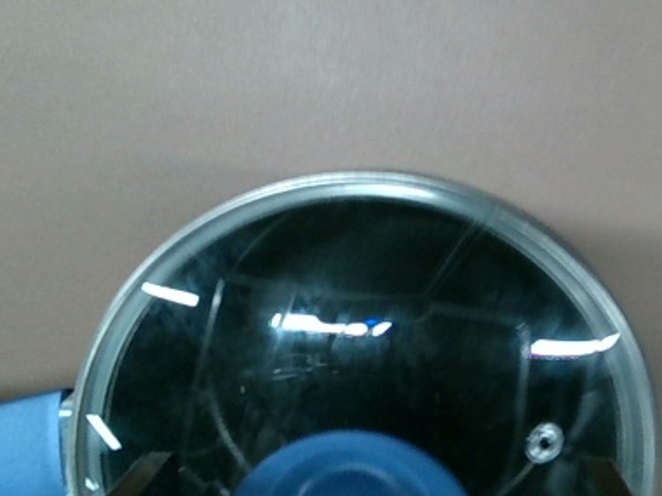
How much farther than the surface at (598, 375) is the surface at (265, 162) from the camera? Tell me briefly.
The difference in camera distance, the surface at (265, 162) minus the surface at (598, 375), is 7.9 cm.
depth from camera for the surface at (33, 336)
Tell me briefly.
The distance from the camera to the surface at (33, 336) is 30.3 cm.
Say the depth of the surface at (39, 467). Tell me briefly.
The surface at (39, 467) is at a depth of 22.9 cm.
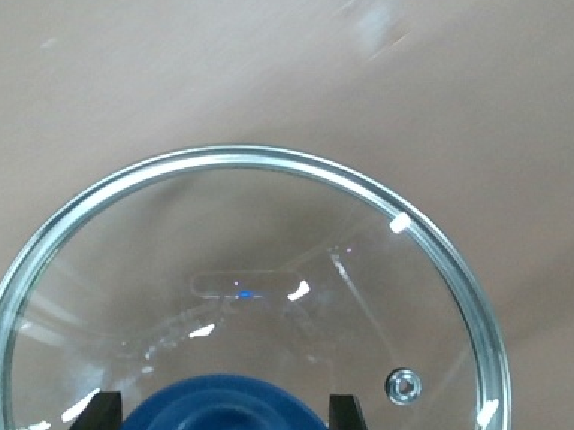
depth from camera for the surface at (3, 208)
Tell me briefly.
The distance from the camera to the surface at (3, 208) is 29.8 cm.
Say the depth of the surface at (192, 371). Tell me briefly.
The surface at (192, 371) is at a depth of 29.2 cm.
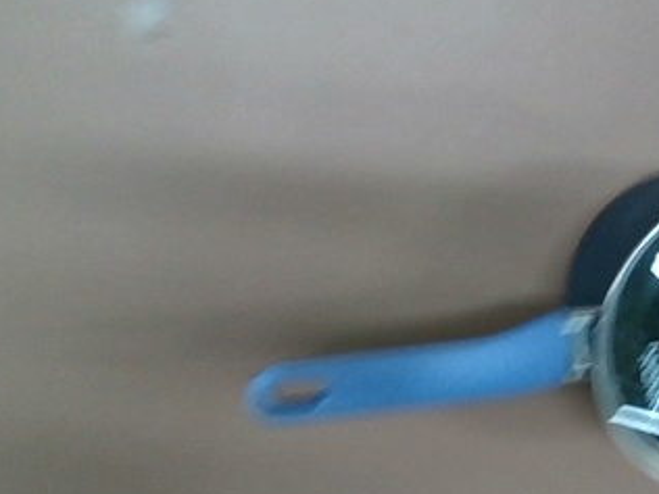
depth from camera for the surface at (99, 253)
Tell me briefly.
The distance from the camera to the surface at (99, 253) is 46.9 cm.
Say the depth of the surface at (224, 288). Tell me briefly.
The surface at (224, 288) is at a depth of 47.3 cm.
